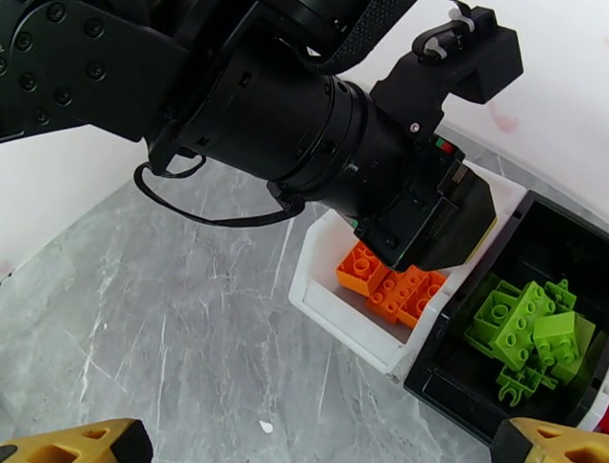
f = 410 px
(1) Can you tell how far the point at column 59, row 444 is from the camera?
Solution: 6.7 cm
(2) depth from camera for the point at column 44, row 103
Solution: 10.0 cm
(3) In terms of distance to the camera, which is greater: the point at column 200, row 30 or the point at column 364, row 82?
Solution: The point at column 364, row 82
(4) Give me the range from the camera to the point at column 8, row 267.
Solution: 56.0 cm
